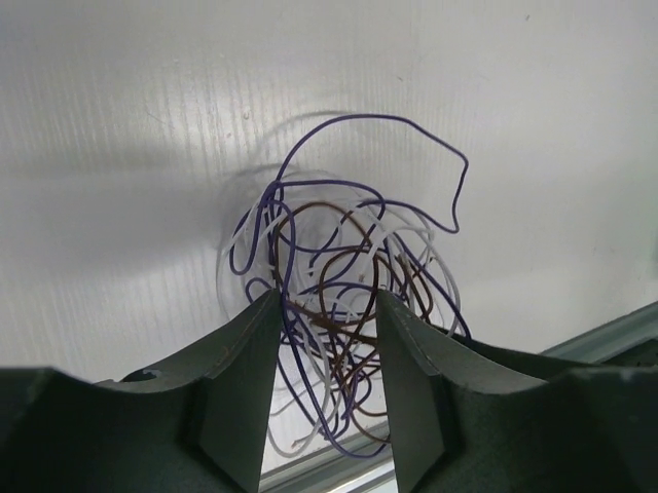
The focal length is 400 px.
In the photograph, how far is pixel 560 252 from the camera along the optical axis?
1.027 ft

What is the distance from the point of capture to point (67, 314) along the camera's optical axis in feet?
0.570

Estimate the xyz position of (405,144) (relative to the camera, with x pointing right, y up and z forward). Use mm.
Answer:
(50, 63, 222)

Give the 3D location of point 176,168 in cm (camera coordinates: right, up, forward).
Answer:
(-6.1, 3.9, 17.6)

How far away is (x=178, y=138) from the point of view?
0.565 feet

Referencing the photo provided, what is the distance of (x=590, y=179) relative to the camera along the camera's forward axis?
303 millimetres

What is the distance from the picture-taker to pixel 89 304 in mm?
176

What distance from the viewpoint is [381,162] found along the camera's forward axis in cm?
21.9

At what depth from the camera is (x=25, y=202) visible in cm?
15.6

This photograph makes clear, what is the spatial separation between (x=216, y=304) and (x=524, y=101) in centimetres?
22.9

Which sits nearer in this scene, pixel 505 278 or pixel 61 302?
pixel 61 302

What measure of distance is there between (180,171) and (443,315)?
19.5 cm

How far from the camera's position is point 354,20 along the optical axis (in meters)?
0.190

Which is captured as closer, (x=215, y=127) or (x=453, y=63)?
(x=215, y=127)

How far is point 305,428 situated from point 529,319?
203 millimetres

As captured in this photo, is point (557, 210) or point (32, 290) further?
point (557, 210)

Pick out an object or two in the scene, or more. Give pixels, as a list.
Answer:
- cables (350,257)

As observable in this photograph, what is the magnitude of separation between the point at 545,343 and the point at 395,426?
29.7 centimetres
